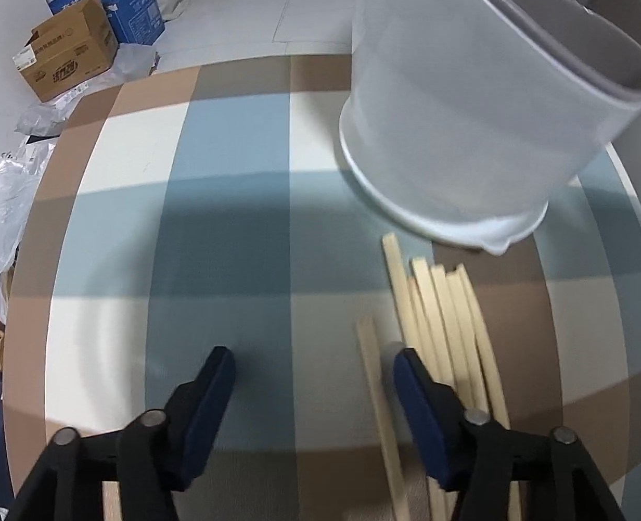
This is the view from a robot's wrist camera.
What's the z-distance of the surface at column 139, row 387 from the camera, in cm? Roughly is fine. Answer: Roughly 11 cm
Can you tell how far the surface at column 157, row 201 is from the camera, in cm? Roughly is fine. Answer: Roughly 15 cm
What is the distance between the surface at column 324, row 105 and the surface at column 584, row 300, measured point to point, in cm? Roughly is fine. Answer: Roughly 18 cm
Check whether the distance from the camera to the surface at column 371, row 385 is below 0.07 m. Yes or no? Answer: No
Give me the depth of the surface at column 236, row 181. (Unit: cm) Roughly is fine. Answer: Roughly 15 cm
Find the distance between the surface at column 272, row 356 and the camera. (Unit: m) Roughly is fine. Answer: Roughly 0.12 m
